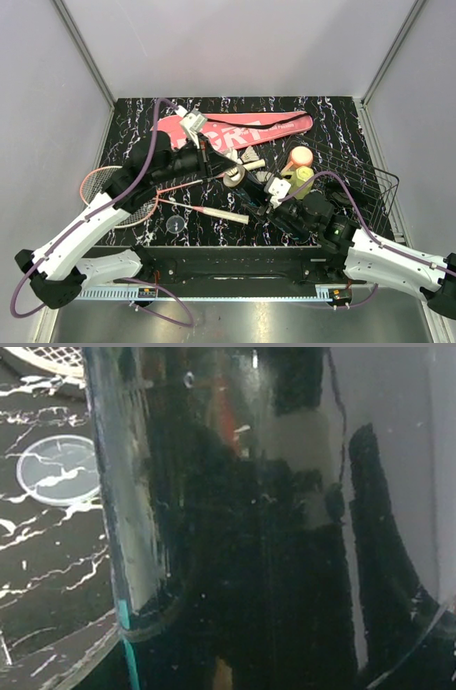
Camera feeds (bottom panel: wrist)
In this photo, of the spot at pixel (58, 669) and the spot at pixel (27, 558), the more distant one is the spot at pixel (27, 558).
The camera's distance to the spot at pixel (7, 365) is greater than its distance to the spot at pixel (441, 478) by 17.0 inches.
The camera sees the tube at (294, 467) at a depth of 2.8 inches.
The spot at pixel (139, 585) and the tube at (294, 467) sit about 1.2 inches from each other.
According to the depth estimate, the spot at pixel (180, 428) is 2.8 inches from the camera.
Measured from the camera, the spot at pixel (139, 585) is 3.4 inches away.
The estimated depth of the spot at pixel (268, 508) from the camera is 2.8 inches.
